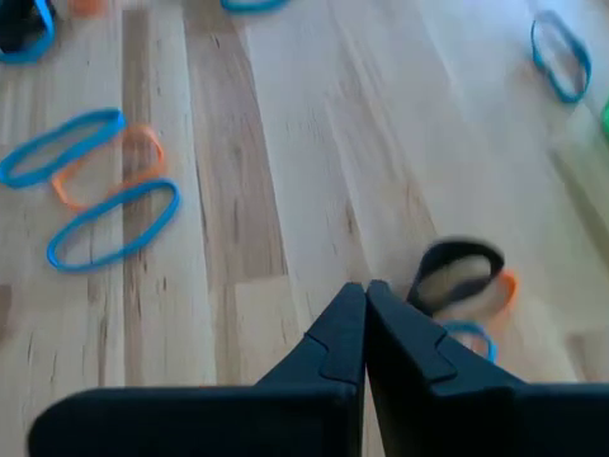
how far away is the spot at pixel (523, 423) from the camera in this shot
(in cm) Number only.
3.4
The spot at pixel (349, 434) closer than the spot at pixel (264, 170)? Write 1 for yes and 0 for no.
1
Straight-line distance, the spot at pixel (523, 423) to the spot at pixel (349, 434)? (in cm) Number only.
1.5
Need to know the nearer one: the spot at pixel (259, 312) or the spot at pixel (494, 31).
spot at pixel (259, 312)
Give the depth of the spot at pixel (525, 84) relative to the camera. (in cm) Number only.
28.0
The spot at pixel (8, 42) — depth? (in cm) Number only.
28.7
